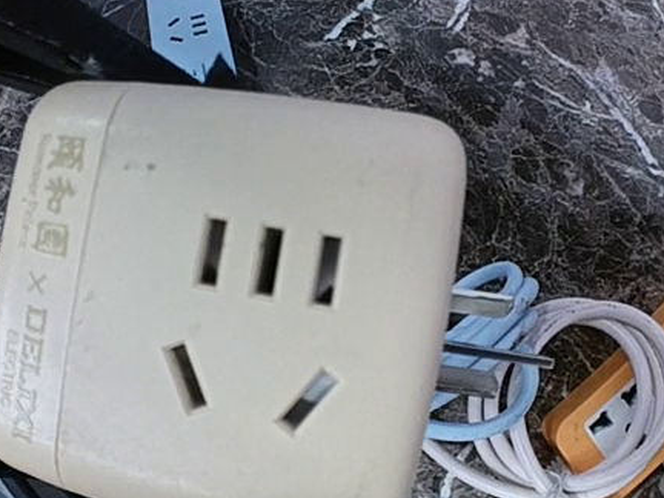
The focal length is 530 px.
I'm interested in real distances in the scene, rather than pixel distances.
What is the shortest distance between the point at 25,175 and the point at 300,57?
258mm

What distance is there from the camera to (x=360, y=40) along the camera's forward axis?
287 millimetres

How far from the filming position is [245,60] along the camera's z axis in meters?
0.301

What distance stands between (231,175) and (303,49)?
10.30 inches

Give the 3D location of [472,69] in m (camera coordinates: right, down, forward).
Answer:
(0.079, -0.097, 0.272)

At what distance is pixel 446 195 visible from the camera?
0.057m

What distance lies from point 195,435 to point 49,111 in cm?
4.3

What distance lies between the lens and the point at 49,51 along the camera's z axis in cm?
6.5

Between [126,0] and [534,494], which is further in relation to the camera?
[126,0]

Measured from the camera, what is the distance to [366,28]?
11.35 inches

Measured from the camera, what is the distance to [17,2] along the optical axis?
0.194 ft

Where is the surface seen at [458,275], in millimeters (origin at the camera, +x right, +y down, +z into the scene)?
(63, 13, 255)

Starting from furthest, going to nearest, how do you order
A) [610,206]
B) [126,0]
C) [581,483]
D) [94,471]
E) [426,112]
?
[126,0] → [426,112] → [610,206] → [581,483] → [94,471]

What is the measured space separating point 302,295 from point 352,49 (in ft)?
0.856

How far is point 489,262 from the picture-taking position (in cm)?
25.3

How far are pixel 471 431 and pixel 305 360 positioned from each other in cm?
17.2

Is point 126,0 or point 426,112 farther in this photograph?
point 126,0

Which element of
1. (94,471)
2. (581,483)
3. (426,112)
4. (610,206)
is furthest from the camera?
(426,112)

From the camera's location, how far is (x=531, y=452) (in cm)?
19.7

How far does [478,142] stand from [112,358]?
0.243 meters

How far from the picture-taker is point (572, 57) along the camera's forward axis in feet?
0.858

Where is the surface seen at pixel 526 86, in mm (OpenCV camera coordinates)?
(107, -86, 264)
